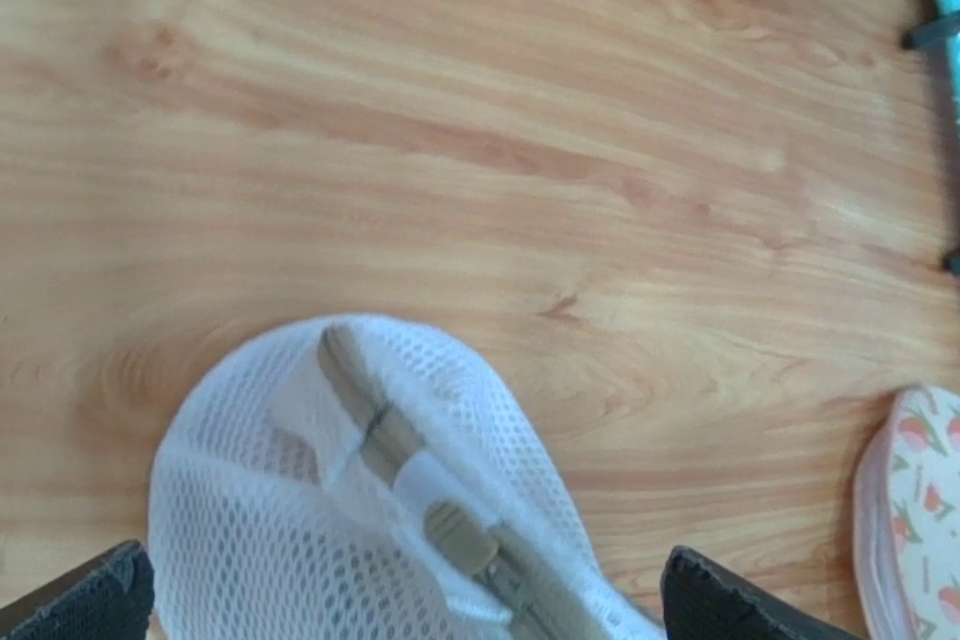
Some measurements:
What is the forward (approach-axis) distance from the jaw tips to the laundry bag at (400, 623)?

0.016 m

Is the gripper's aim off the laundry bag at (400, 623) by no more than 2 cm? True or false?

False

